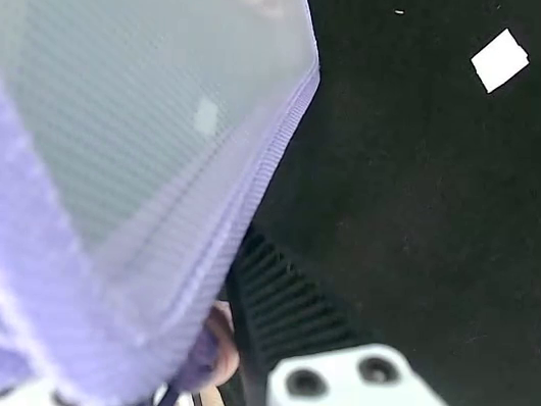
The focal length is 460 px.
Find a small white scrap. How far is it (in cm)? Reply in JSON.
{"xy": [500, 59], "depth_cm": 23.8}
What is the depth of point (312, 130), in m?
0.248
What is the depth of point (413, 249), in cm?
26.7
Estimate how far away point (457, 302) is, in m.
0.275
